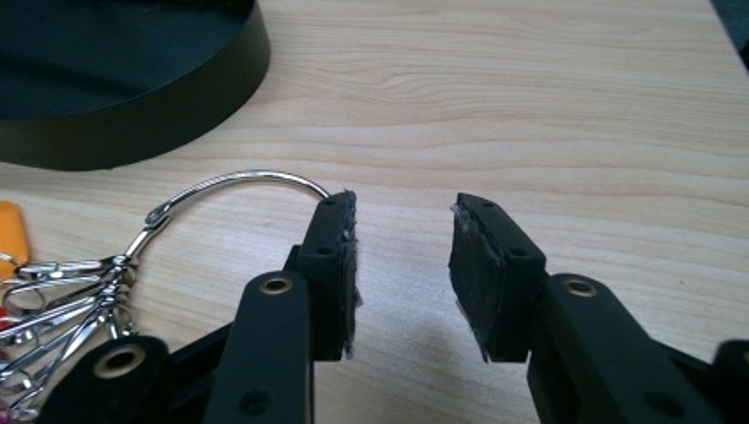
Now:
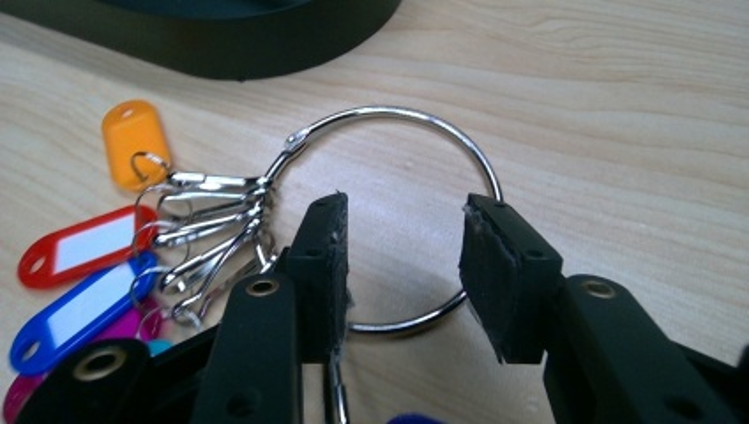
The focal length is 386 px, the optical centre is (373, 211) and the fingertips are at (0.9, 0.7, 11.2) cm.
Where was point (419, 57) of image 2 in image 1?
[279, 123]
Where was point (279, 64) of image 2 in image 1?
[151, 145]
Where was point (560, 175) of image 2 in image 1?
[409, 208]
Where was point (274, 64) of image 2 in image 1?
[146, 145]
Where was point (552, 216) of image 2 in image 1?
[401, 246]
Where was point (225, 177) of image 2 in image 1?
[78, 262]
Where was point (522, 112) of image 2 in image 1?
[372, 157]
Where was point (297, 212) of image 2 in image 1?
[161, 283]
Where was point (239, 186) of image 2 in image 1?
[95, 268]
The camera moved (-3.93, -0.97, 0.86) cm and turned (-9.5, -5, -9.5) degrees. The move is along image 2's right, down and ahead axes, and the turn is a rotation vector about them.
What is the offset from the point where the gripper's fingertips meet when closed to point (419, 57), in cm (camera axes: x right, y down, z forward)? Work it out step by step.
In image 1: (279, 123)
Lens distortion: small
With the camera's turn undone = (279, 123) rotated by (9.5, 5, 9.5) degrees = (331, 42)
Parallax in x = 331 - 419 = -88 px
Pixels from centre = 331 - 373 = -42 px
Depth = (focal length * move right - pixels from centre * move ahead) / parallax = (386 * (-3.93) - (-42) * 0.86) / (-88) = (-1516.98 - (-36.12)) / (-88) = -1480.86 / (-88) = 16.8 cm
Right of the camera = (x - centre x) * depth / focal length = (419 - 373) * 16.8 / 386 = 2.0 cm
Down from the camera = (y - centre y) * depth / focal length = (57 - 211) * 16.8 / 386 = -6.7 cm
Offset = (right, down, depth) - fingertips = (2.0, -6.7, 16.8) - (0.9, 0.7, 11.2) = (1.1, -7.4, 5.6) cm
Between the fingers? no
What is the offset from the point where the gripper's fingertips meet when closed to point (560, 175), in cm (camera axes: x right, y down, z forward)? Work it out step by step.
In image 1: (409, 208)
Lens distortion: small
With the camera's turn undone = (409, 208) rotated by (9.5, 5, 9.5) degrees = (449, 152)
Parallax in x = 449 - 560 = -111 px
Pixels from centre = 449 - 373 = 76 px
Depth = (focal length * move right - pixels from centre * move ahead) / parallax = (386 * (-3.93) - 76 * 0.86) / (-111) = (-1516.98 - 65.36) / (-111) = -1582.34 / (-111) = 14.3 cm
Right of the camera = (x - centre x) * depth / focal length = (560 - 373) * 14.3 / 386 = 6.9 cm
Down from the camera = (y - centre y) * depth / focal length = (175 - 211) * 14.3 / 386 = -1.3 cm
Offset = (right, down, depth) - fingertips = (6.9, -1.3, 14.3) - (0.9, 0.7, 11.2) = (6.0, -2.0, 3.1) cm
Between the fingers? no
